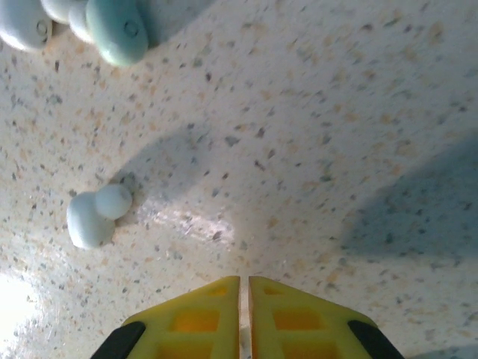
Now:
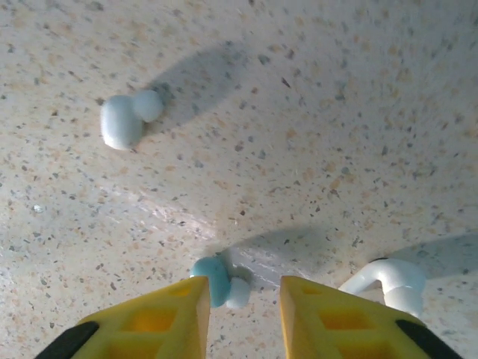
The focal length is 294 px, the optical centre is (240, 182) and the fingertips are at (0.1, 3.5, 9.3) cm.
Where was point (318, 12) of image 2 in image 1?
[287, 81]
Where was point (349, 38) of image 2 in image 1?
[328, 109]
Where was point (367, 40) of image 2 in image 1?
[351, 108]
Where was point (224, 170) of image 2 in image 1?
[205, 261]
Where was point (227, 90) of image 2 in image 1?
[196, 176]
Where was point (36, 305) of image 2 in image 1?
out of view
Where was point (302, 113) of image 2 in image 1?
[283, 198]
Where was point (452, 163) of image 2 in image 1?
out of view
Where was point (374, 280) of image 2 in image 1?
out of view
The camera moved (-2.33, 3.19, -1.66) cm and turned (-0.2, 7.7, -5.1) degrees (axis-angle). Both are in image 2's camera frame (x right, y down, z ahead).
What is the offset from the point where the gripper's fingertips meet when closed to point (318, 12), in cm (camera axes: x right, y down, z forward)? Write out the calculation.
In image 1: (287, 81)
Lens distortion: small
Without the rotation = (287, 81) rotated by (0.2, -7.7, 5.1) degrees = (256, 84)
Disparity in y = 84 - 12 = 72 px
Pixels from centre = 84 - 182 = -98 px
Depth = (focal length * move down - pixels from centre * move ahead) / disparity = (294 * 3.19 - (-98) * (-1.66)) / 72 = (937.86 - 162.68) / 72 = 775.18 / 72 = 10.8 cm
Right of the camera = (x - centre x) * depth / focal length = (318 - 240) * 10.8 / 294 = 2.9 cm
Down from the camera = (y - centre y) * depth / focal length = (12 - 182) * 10.8 / 294 = -6.2 cm
Offset = (right, down, depth) - fingertips = (2.9, -6.2, 10.8) - (0.1, 3.5, 9.3) = (2.8, -9.7, 1.5) cm
Between the fingers? no
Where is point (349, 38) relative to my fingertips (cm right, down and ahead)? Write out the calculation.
In image 1: (328, 109)
Lens distortion: small
Without the rotation = (328, 109) rotated by (0.2, -7.7, 5.1) degrees = (292, 116)
Disparity in y = 116 - 38 = 78 px
Pixels from centre = 116 - 182 = -66 px
Depth = (focal length * move down - pixels from centre * move ahead) / disparity = (294 * 3.19 - (-66) * (-1.66)) / 78 = (937.86 - 109.56) / 78 = 828.3 / 78 = 10.6 cm
Right of the camera = (x - centre x) * depth / focal length = (349 - 240) * 10.6 / 294 = 3.9 cm
Down from the camera = (y - centre y) * depth / focal length = (38 - 182) * 10.6 / 294 = -5.2 cm
Offset = (right, down, depth) - fingertips = (3.9, -5.2, 10.6) - (0.1, 3.5, 9.3) = (3.8, -8.7, 1.3) cm
Between the fingers? no
